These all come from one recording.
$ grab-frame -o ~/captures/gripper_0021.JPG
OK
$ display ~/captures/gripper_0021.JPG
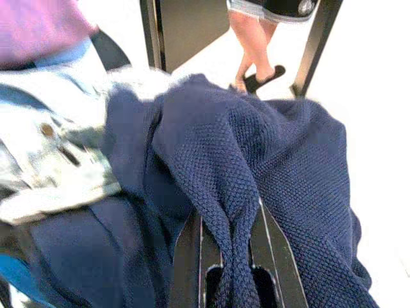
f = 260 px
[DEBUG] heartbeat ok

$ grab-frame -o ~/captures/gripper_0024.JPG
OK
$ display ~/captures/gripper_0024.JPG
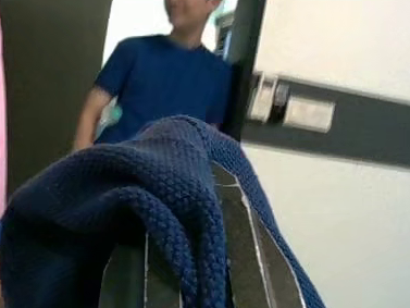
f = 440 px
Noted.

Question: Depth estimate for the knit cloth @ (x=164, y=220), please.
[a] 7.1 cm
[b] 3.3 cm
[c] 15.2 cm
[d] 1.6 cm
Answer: [a]

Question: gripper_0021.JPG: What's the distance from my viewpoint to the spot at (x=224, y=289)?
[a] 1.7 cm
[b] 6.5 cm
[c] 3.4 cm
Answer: [b]

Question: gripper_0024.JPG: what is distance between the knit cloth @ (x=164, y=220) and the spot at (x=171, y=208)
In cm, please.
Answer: 0.4 cm

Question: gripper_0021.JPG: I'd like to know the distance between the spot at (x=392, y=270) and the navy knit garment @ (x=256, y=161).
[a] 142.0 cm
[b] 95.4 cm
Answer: [b]

